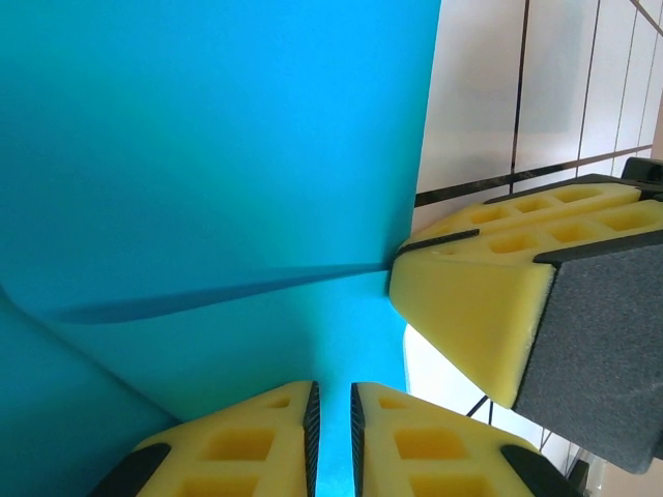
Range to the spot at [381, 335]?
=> 11.7 centimetres.
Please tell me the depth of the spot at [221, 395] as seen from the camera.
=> 7.8 centimetres.
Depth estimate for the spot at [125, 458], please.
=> 6.1 centimetres.
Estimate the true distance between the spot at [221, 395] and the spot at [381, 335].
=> 5.3 centimetres.
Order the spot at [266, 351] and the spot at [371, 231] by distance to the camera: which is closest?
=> The spot at [266, 351].
